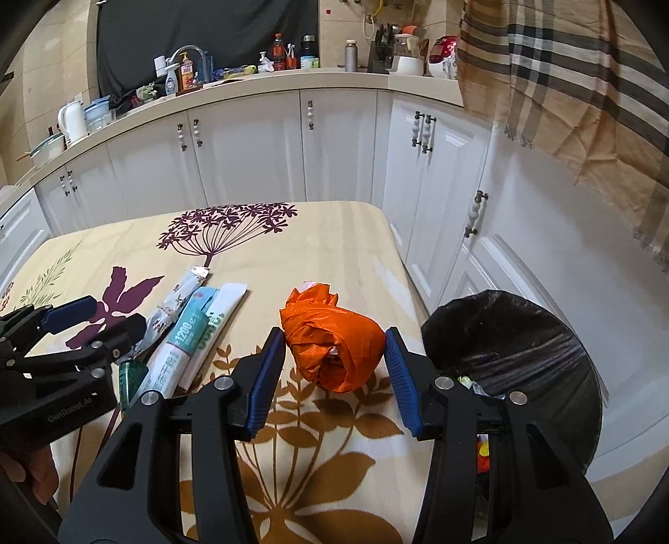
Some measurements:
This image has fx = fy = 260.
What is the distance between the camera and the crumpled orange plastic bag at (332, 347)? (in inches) around 4 inches
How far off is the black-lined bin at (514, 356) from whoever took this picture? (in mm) around 275 millimetres
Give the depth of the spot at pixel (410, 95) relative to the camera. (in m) around 0.68 metres
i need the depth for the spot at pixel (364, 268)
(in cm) around 21 centimetres
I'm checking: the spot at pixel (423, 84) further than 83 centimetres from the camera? no
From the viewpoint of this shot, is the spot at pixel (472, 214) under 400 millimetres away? no
